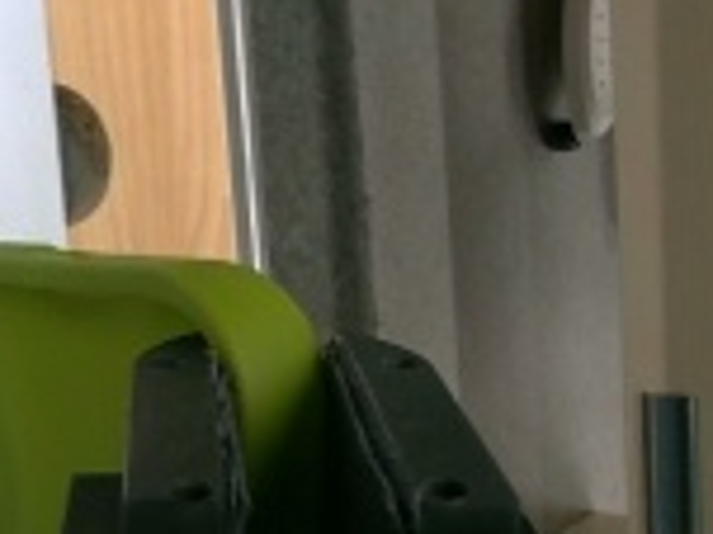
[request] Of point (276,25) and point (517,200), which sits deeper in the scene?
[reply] Point (517,200).
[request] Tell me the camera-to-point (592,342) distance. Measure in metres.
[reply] 1.99 metres.
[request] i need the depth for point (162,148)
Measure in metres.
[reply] 0.39 metres.
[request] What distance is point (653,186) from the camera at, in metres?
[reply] 1.30 metres.
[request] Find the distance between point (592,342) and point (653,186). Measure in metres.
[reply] 0.74 metres.
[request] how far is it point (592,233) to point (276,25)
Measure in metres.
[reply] 0.88 metres.
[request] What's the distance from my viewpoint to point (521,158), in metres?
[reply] 1.80 metres.
